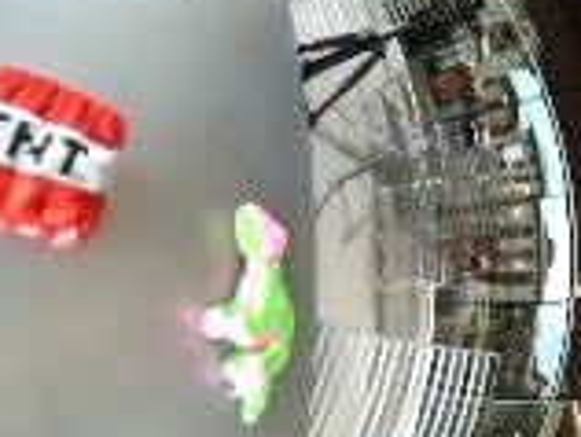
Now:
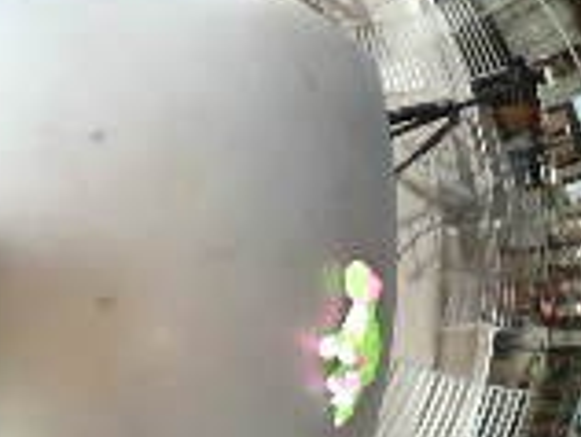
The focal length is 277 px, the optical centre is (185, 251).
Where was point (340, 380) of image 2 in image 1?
[238, 367]
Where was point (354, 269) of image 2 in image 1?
[245, 214]
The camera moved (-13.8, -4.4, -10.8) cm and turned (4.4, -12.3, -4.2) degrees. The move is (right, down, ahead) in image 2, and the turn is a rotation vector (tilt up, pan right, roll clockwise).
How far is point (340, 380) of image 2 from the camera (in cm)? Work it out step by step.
Same point in image 1: (238, 367)
Lens distortion: too large to triangulate
Depth ≈ 43.9 cm
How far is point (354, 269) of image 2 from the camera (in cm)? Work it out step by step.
Same point in image 1: (245, 214)
Lens distortion: too large to triangulate
Depth ≈ 45.3 cm
